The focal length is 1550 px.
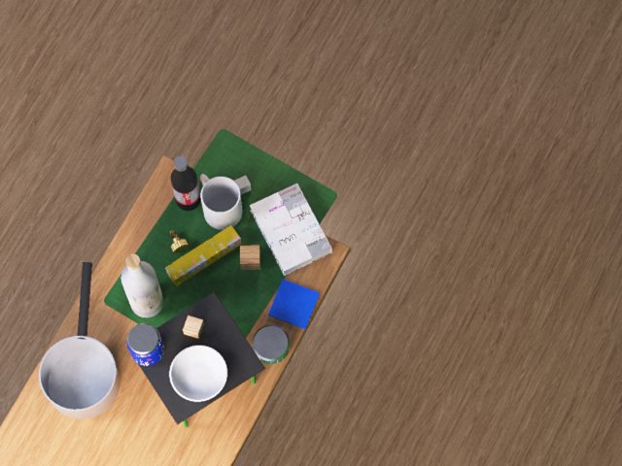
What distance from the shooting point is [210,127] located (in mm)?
4736

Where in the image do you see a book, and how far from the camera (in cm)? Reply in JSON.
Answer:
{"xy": [291, 229], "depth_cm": 359.0}

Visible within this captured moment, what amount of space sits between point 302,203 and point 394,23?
140.1cm

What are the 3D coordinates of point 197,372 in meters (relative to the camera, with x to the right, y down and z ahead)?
(-0.245, 0.302, 3.355)

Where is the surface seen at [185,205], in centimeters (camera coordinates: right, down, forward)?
(-29.3, -6.4, 360.7)

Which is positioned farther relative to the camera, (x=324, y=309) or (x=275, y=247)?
(x=324, y=309)

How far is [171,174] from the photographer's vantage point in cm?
351.9

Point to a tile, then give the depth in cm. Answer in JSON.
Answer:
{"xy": [293, 304], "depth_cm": 356.0}

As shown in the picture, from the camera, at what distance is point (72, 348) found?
11.501 feet

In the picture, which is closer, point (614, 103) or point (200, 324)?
point (200, 324)

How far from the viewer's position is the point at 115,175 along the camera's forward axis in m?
4.684

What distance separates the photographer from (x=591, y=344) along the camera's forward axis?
450.7cm

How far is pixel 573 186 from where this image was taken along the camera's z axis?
4.670 meters

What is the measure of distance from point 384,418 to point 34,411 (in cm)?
127.0

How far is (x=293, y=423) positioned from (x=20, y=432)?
113.8 centimetres

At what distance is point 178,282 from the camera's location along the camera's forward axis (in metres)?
3.567

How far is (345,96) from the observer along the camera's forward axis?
4770 millimetres

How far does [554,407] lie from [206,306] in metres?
1.432
